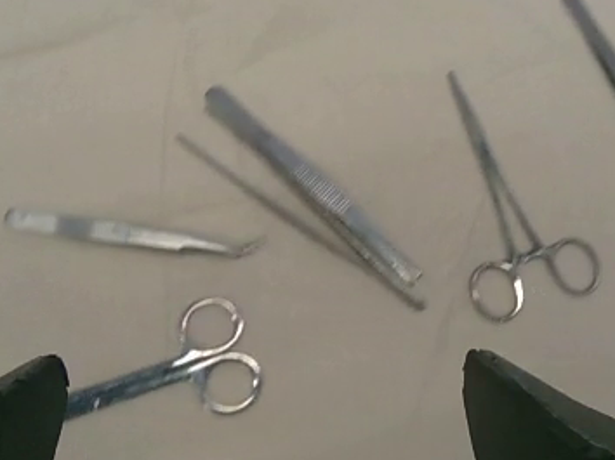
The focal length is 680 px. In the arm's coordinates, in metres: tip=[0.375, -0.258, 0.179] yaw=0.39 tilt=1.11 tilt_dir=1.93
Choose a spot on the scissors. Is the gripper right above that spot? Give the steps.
Scissors: at (167, 375)
Spot straight below the gripper: (255, 402)
Error right in the image ~ -0.039 m
Error up in the image ~ 0.012 m
Image right, in the arm's axes = (cos(yaw), sin(yaw)) = (cos(0.39), sin(0.39)) = (0.925, 0.380)
Image up, in the arm's axes = (-sin(yaw), cos(yaw)) = (-0.380, 0.925)
Move = error right * image right + error up * image up = -0.039 * (0.925, 0.380) + 0.012 * (-0.380, 0.925) = (-0.041, -0.004) m
New position = tip + move = (0.375, -0.258) + (-0.041, -0.004) = (0.334, -0.262) m
Distance to move = sqrt((-0.041)**2 + (-0.004)**2) = 0.041 m
Lined up (within 0.02 m)? 0.041 >= 0.02, so no
